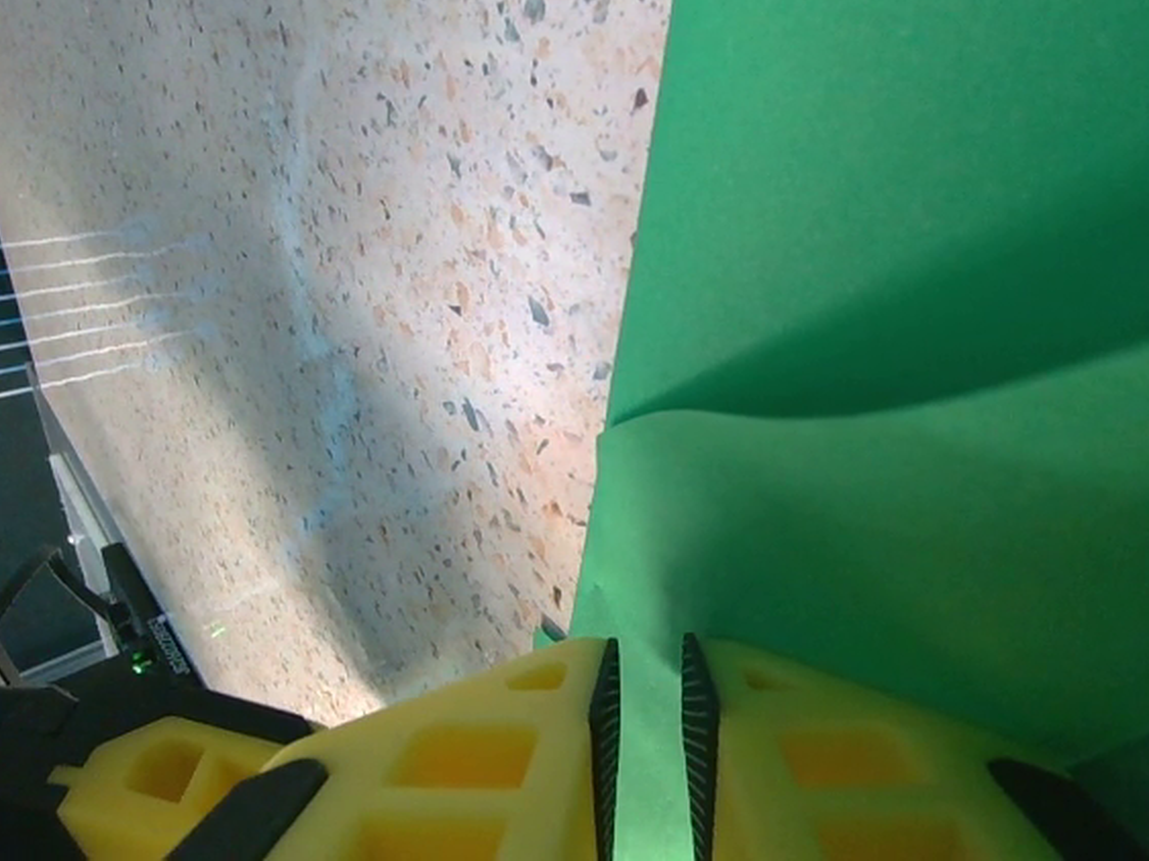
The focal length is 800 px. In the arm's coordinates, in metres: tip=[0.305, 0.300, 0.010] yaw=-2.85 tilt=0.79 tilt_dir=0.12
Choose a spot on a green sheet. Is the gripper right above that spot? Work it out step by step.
Green sheet: at (962, 254)
Where the gripper would land: (674, 662)
Gap right in the image ≈ 0.029 m
Gap up in the image ≈ 0.053 m
Image right, in the arm's axes = (cos(yaw), sin(yaw)) = (cos(-2.85), sin(-2.85)) = (-0.958, -0.287)
Image up, in the arm's axes = (-sin(yaw), cos(yaw)) = (0.287, -0.958)
Move = gap right × image right + gap up × image up = 0.029 × (-0.958, -0.287) + 0.053 × (0.287, -0.958) = (-0.013, -0.059) m
New position = tip + move = (0.305, 0.300) + (-0.013, -0.059) = (0.292, 0.241) m
Distance to move = √((-0.013)² + (-0.059)²) = 0.060 m
Lined up (within 0.02 m)? 0.060 ≥ 0.02, so no
